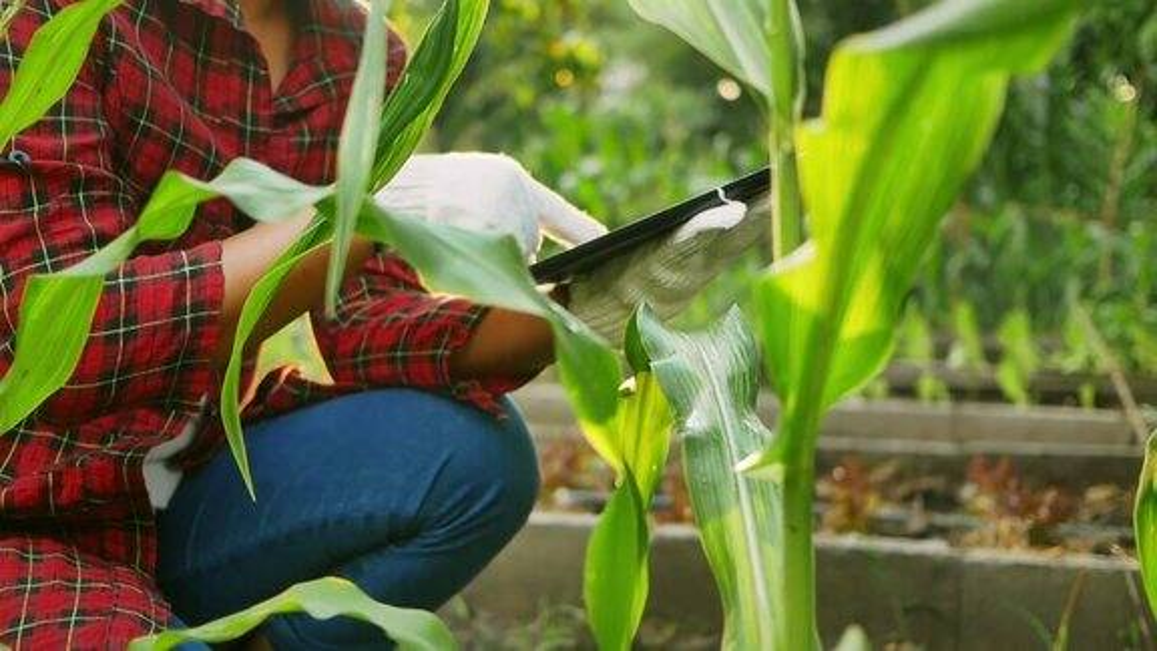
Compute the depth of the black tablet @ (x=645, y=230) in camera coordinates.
Roughly 2.13 metres

